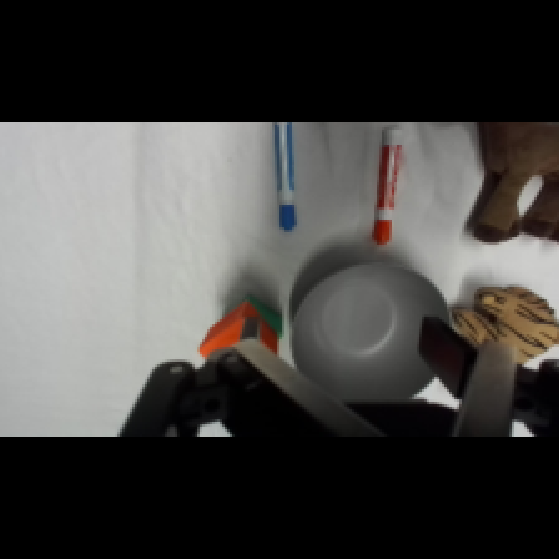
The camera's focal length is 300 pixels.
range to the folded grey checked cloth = No folded grey checked cloth visible
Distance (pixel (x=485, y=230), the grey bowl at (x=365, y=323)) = 6.5 inches
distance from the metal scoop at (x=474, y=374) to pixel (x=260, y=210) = Not in this picture
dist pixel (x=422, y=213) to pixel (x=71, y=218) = 16.1 inches
